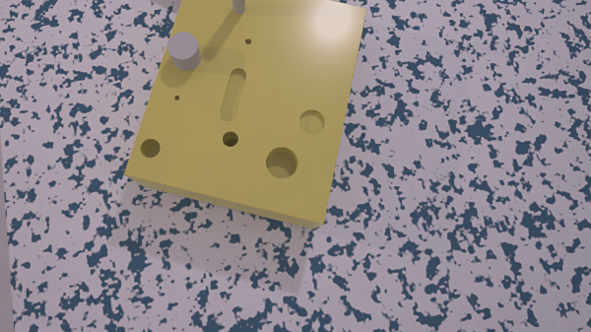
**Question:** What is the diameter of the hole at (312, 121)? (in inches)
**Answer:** About 0.8 inches.

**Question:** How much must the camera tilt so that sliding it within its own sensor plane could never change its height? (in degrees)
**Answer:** About 12 deg.

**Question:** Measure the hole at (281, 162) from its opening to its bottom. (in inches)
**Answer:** About 0.6 inches.

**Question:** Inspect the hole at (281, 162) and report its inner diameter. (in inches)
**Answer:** About 1.0 inches.

